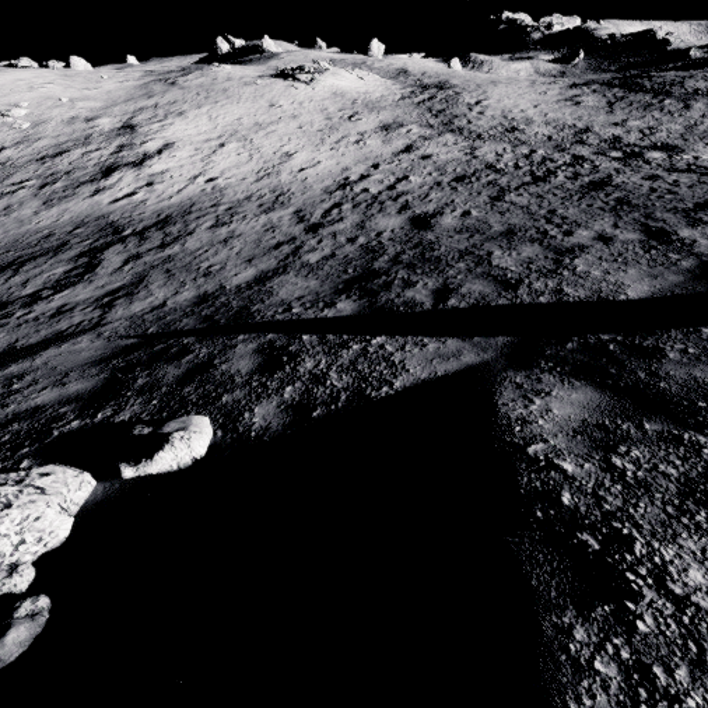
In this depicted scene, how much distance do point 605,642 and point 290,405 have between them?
3.51 meters

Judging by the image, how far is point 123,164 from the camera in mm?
21152

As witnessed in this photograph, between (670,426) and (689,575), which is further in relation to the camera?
(670,426)

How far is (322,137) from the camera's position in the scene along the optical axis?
988 inches

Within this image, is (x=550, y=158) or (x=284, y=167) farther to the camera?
(x=284, y=167)

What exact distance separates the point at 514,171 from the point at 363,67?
1841 inches

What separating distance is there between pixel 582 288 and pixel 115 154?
2355cm

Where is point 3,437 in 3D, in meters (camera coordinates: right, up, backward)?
(-3.71, -0.88, -4.61)

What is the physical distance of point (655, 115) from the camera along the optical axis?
1016 inches

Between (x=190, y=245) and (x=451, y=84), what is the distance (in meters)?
38.9

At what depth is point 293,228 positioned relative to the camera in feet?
43.6

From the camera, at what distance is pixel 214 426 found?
14.7 feet

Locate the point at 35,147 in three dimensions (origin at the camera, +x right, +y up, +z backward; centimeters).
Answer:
(-1686, 1090, -2350)

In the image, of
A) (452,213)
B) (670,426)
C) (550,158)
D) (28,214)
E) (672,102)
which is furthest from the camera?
(672,102)

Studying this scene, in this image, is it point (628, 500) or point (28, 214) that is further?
point (28, 214)

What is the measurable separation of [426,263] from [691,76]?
38.3 m

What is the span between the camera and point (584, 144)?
21147mm

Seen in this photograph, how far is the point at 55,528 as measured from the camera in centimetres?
297

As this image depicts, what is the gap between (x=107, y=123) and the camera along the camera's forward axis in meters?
26.7

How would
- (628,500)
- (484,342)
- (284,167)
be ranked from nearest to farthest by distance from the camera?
(628,500)
(484,342)
(284,167)

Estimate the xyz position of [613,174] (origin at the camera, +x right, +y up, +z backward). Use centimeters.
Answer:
(880, 609, -1563)

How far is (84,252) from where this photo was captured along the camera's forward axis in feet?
43.2

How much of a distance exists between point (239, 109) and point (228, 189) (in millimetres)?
15043
